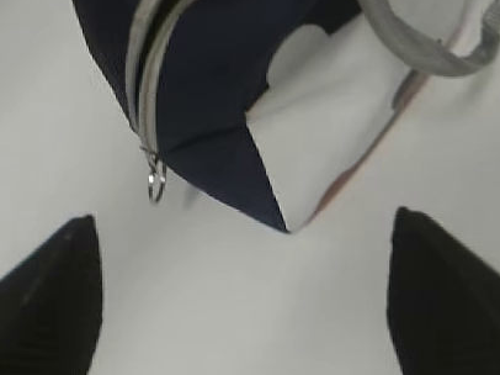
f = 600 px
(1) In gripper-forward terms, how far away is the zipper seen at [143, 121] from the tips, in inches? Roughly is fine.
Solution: 7 in
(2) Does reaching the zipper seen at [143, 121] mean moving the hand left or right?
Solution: left
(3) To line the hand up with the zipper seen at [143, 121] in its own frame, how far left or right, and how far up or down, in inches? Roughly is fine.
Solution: 2 in to the left, 2 in down
